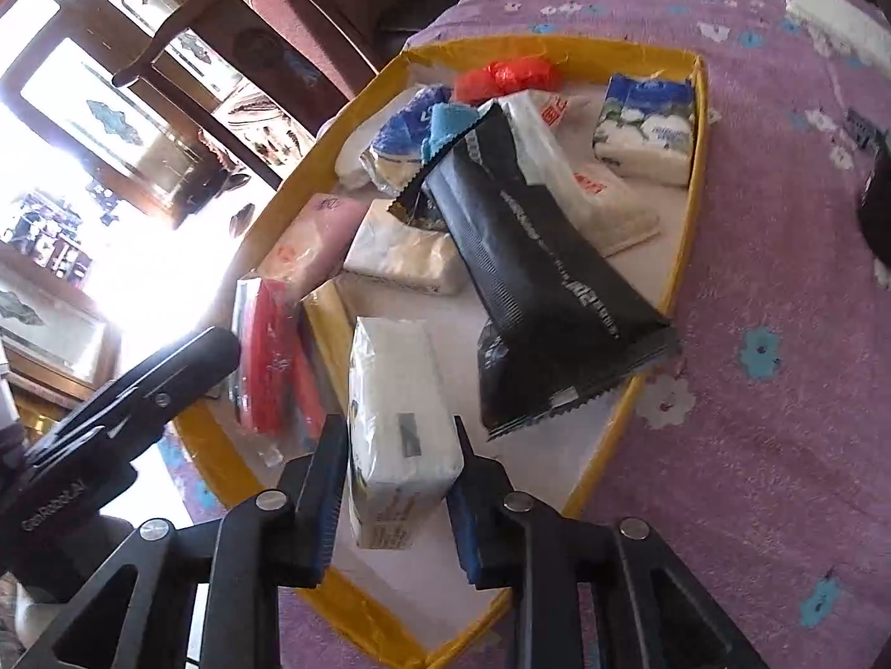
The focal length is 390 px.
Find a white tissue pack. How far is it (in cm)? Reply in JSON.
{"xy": [404, 443], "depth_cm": 9.3}
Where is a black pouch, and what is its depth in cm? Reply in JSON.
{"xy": [571, 329], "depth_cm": 10.5}
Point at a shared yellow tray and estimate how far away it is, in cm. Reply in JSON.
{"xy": [408, 608], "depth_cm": 13.3}
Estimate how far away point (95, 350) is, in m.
2.246
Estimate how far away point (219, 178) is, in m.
2.561
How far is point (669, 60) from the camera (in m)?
0.138
